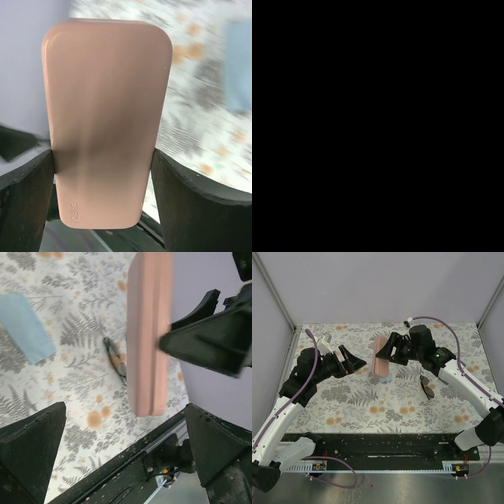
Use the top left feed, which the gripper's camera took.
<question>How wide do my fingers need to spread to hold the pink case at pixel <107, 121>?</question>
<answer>6.6 cm</answer>
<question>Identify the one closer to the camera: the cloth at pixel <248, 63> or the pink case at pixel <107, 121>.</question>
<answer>the pink case</answer>
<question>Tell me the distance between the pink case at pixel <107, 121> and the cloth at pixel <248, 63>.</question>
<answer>30.3 cm</answer>
